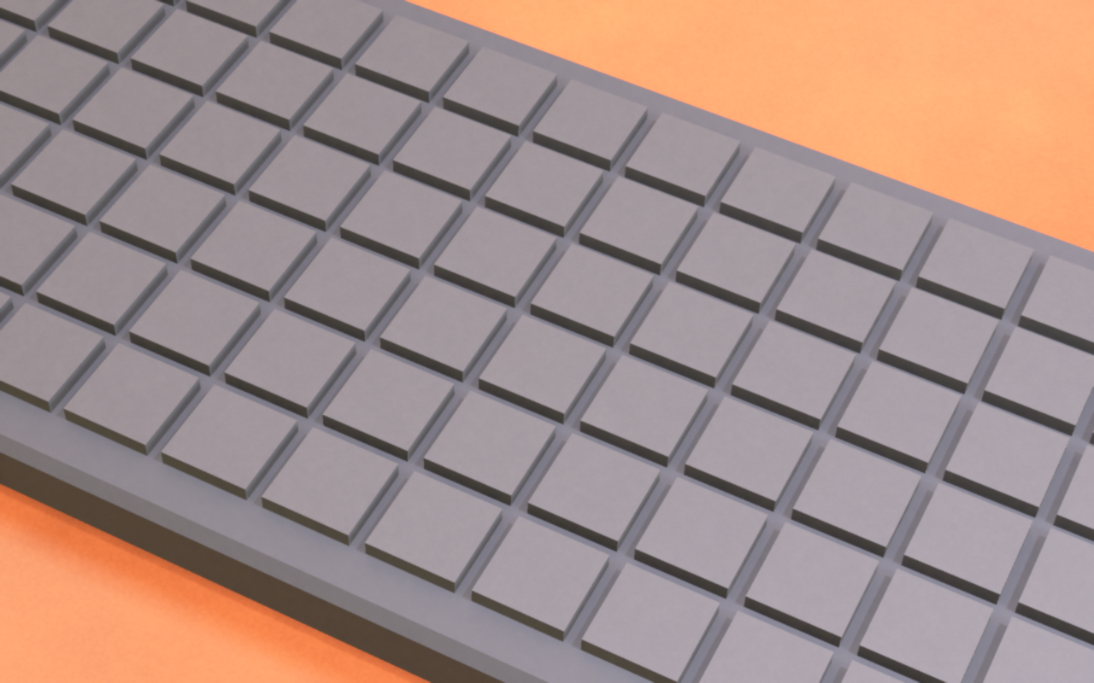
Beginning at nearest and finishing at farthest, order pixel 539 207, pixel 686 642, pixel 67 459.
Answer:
1. pixel 686 642
2. pixel 67 459
3. pixel 539 207

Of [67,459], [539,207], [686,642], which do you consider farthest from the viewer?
[539,207]

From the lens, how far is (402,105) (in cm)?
40.7

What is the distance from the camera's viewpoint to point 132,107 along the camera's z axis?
404 millimetres

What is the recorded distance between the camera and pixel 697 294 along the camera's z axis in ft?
1.24

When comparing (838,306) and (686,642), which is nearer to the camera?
(686,642)

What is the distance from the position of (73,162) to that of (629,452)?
0.12 metres

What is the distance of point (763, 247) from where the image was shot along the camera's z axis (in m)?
0.39

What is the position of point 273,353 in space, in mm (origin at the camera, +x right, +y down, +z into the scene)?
(-46, 2, 367)

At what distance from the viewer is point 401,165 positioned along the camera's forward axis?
39.7cm

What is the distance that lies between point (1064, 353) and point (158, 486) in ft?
0.51

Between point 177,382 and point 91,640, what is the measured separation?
0.147ft

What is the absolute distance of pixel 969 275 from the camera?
0.38 m

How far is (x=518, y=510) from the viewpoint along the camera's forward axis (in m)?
0.35

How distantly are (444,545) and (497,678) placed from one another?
23mm

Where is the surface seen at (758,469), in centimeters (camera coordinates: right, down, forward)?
(3.4, 2.1, 35.4)

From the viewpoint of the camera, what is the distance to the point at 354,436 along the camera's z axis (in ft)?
1.18

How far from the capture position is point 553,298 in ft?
1.24

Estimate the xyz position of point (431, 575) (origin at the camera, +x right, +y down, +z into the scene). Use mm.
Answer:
(-18, 37, 340)

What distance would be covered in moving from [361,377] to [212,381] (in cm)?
2.5

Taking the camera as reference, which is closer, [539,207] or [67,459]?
[67,459]

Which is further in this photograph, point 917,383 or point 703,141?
point 703,141

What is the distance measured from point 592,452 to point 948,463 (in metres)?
0.06
